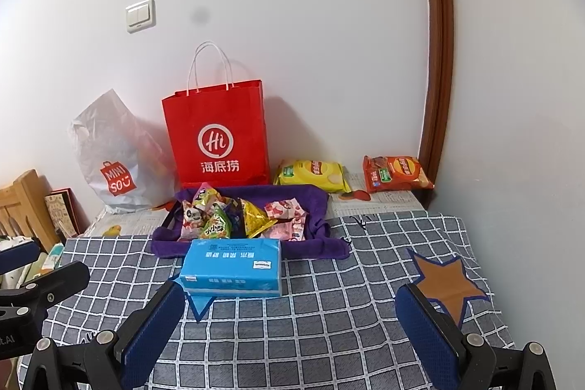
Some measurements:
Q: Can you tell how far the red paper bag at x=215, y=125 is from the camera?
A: 52.4 cm
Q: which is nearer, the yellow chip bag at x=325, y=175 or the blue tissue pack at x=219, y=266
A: the blue tissue pack
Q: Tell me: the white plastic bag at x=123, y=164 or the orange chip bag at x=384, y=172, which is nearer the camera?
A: the white plastic bag
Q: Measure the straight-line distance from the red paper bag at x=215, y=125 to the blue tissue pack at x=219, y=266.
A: 32.2 cm
